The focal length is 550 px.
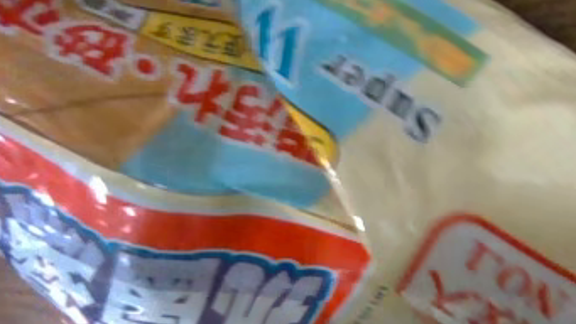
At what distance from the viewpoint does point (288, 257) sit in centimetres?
8.5

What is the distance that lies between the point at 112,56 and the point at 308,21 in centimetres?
3.1

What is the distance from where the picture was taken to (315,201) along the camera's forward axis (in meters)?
0.084

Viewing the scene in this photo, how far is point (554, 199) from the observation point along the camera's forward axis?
2.80 inches

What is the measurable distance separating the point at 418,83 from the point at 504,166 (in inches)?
0.69

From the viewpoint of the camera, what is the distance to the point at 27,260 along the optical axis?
95 mm

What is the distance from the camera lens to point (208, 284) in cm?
8.7

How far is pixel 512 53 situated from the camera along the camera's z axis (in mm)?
76

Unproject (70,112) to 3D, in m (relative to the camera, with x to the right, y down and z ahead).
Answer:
(-0.032, -0.007, 0.087)

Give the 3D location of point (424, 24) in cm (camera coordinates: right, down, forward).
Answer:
(2.1, -2.1, 8.0)

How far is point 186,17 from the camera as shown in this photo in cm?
9.4

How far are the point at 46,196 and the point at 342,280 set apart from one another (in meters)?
0.046

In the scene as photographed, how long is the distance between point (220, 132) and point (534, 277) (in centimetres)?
5.1

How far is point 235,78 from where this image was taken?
0.089 m

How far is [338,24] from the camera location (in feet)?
0.277

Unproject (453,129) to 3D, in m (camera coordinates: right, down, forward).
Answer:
(0.024, -0.005, 0.077)

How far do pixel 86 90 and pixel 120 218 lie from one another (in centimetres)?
2.1
